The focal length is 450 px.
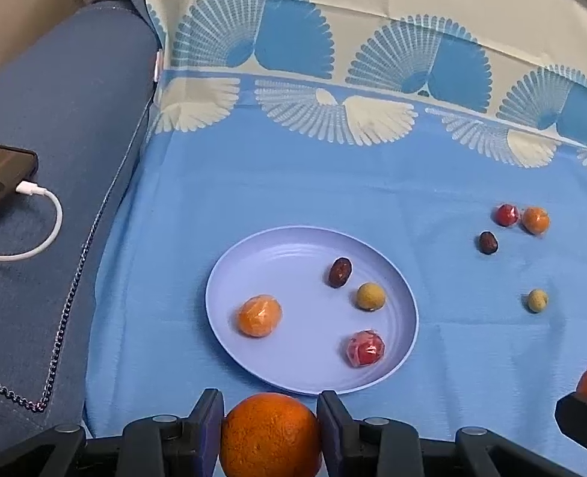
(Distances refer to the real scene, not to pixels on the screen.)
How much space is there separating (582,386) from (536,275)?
403 millimetres

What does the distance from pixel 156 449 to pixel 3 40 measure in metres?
1.097

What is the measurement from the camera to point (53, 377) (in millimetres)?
280

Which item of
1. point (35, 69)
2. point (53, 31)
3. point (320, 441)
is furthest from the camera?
point (53, 31)

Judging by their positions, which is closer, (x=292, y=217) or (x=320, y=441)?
(x=320, y=441)

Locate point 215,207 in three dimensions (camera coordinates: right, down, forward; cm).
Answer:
(-9.1, -3.7, 51.9)

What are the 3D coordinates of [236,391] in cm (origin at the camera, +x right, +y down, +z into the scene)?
(-4.6, 12.4, 34.8)

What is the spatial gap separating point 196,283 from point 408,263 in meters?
0.233

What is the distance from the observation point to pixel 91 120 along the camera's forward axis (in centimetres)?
42.2

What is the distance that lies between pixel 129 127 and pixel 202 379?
13.52 inches

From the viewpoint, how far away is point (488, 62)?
71.5 centimetres

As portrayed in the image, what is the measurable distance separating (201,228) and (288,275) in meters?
0.116

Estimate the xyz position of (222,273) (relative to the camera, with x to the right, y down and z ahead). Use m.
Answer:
(-0.068, 0.033, 0.421)

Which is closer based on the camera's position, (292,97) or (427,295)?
(427,295)

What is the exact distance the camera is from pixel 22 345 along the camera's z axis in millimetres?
259

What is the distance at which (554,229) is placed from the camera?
0.574 metres

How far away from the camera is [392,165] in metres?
0.629

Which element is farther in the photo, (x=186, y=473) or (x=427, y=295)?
(x=427, y=295)

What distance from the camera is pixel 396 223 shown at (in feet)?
1.768

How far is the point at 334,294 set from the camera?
43.7 cm

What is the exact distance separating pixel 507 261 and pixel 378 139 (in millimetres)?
275

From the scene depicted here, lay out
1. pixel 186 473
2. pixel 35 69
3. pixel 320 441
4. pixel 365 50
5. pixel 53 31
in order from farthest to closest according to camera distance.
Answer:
pixel 365 50 → pixel 53 31 → pixel 35 69 → pixel 320 441 → pixel 186 473

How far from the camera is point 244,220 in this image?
50.9 cm
